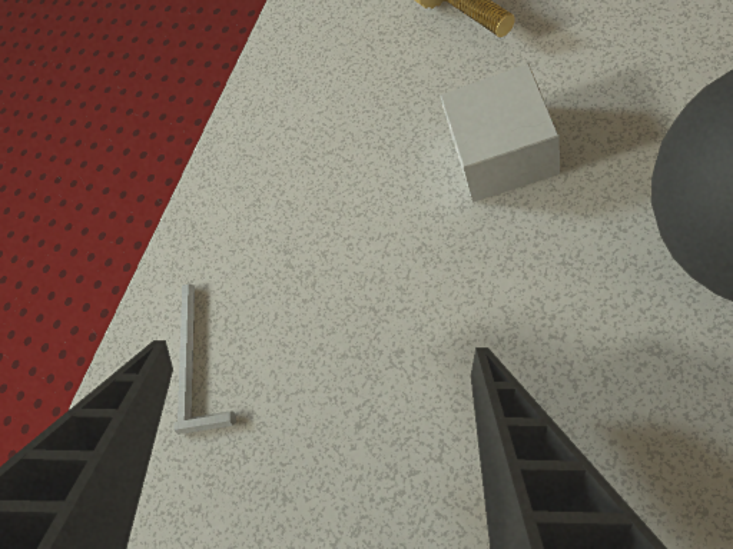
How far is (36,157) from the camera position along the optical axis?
4.634ft

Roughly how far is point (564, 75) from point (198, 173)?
0.130 metres

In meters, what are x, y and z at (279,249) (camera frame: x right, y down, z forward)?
(-0.028, -0.008, 0.196)

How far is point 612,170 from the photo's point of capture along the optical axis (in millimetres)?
172

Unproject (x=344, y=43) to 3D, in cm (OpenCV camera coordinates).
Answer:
(-0.8, -8.6, 22.2)

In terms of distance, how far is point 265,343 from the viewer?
18.4 centimetres

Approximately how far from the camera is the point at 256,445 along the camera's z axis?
0.173 m

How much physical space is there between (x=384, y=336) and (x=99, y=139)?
1388mm

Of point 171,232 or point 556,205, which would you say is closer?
point 556,205

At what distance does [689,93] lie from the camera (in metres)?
0.174

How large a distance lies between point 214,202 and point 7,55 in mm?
1757

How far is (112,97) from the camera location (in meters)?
1.413

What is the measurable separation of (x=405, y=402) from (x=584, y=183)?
0.081m

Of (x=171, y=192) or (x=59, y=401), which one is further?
(x=171, y=192)

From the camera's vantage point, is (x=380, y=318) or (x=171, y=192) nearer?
(x=380, y=318)

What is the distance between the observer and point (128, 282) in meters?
1.190

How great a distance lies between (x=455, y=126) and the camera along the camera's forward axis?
16.9cm
